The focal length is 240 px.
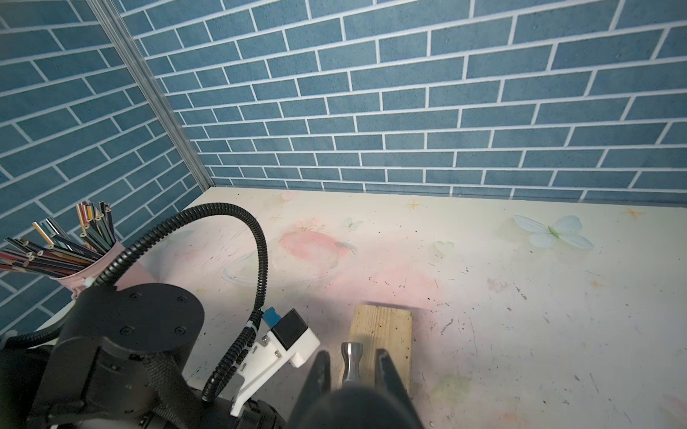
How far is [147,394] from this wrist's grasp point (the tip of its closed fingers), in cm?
15.5

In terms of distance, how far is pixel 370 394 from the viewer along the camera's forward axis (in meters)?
0.07

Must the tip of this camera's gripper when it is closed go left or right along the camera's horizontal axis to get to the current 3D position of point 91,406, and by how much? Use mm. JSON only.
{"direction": "left", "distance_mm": 154}

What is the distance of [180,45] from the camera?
57.4 centimetres

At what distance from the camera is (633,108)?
0.39 metres

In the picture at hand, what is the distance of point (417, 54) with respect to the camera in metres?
0.44

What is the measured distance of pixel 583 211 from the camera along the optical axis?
45.5 centimetres

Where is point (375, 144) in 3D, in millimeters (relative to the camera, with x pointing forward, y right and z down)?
(570, 69, -170)

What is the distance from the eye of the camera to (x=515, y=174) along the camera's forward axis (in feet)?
1.69

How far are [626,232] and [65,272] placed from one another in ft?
2.96

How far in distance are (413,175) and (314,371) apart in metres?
0.55

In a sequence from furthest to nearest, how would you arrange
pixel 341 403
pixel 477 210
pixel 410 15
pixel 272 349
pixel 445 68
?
1. pixel 477 210
2. pixel 445 68
3. pixel 410 15
4. pixel 272 349
5. pixel 341 403

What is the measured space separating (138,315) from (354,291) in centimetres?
29.9

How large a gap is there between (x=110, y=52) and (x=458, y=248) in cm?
89.8

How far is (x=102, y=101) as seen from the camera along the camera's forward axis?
0.58 metres

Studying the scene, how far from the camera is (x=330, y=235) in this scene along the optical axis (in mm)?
519

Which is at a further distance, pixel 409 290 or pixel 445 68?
pixel 445 68

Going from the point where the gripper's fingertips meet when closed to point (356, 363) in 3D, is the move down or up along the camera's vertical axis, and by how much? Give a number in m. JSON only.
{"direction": "down", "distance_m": 0.020}

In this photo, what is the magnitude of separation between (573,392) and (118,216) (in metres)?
0.93

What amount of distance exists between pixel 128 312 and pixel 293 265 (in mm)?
328

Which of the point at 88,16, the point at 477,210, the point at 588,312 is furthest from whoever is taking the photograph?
the point at 88,16

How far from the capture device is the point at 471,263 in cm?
41.1

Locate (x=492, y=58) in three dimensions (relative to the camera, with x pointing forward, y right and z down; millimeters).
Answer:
(410, 247, -261)

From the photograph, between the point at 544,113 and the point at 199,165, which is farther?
the point at 199,165

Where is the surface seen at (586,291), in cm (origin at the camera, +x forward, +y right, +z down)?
(34.4, 34.3, 9.2)

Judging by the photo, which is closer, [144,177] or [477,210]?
[477,210]

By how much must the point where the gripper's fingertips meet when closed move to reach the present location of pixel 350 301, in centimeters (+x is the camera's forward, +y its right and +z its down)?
(29.8, 0.6, 6.9)
